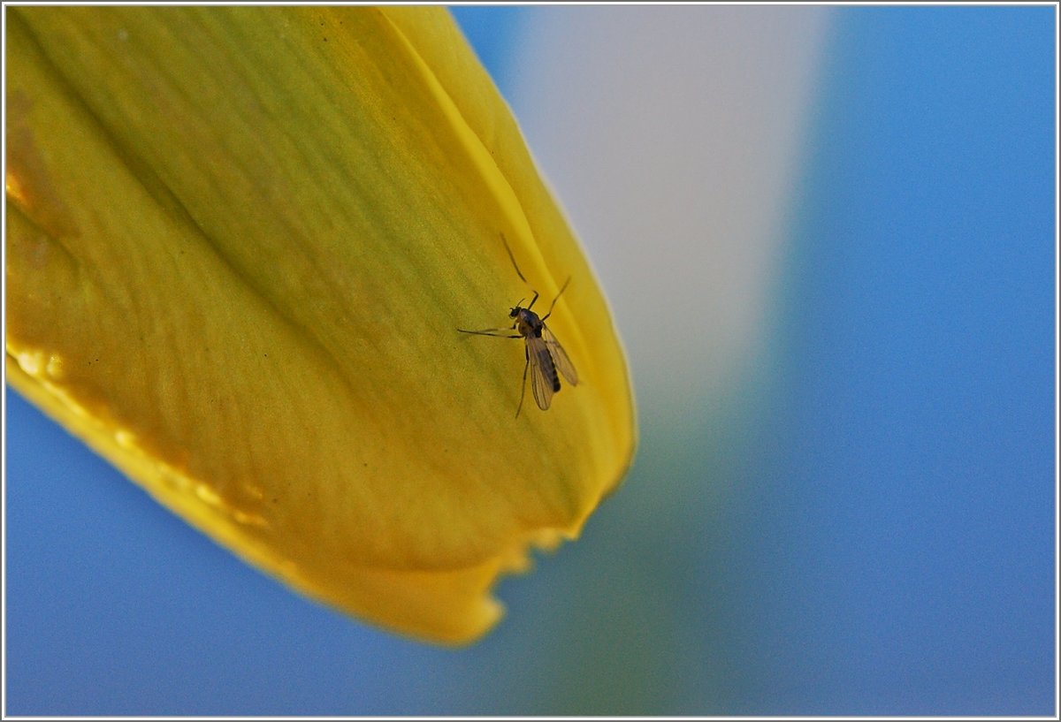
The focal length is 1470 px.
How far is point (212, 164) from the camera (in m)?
0.038
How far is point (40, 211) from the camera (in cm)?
3.7
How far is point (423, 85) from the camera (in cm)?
3.8
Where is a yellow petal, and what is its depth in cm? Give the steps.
Location: (302, 296)
Edge pixels: (31, 7), (540, 542)
Size in pixels = √((540 - 31)² + (542 - 7)²) = 738 px
Actual size ≈ 2.0 cm
Distance from the camera = focal length × actual size / size in pixels = 1470 × 2.0 / 738 = 4.0 cm
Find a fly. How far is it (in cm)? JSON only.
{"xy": [536, 345], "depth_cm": 4.5}
